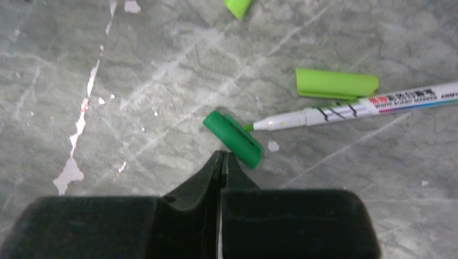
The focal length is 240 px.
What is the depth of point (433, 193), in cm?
14.8
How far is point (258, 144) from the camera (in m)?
0.144
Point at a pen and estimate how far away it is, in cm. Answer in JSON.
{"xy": [436, 95], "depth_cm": 11.7}
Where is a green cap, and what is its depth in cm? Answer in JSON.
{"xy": [322, 83], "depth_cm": 12.0}
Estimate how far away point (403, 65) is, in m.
0.122
